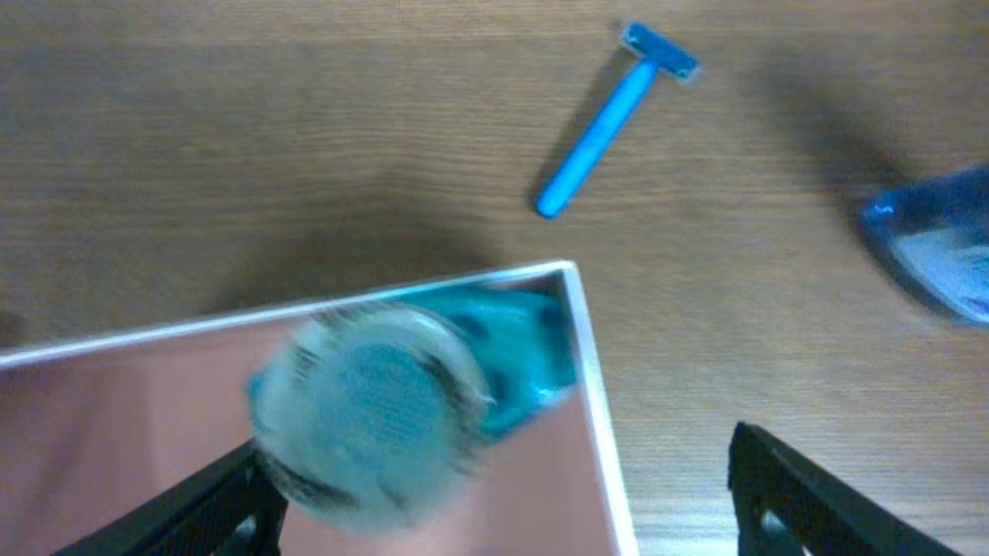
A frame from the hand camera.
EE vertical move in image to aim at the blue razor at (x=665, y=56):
up
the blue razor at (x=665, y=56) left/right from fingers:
0.088 meters to the right
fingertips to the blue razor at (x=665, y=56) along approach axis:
0.209 meters
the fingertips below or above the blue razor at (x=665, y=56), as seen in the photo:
below
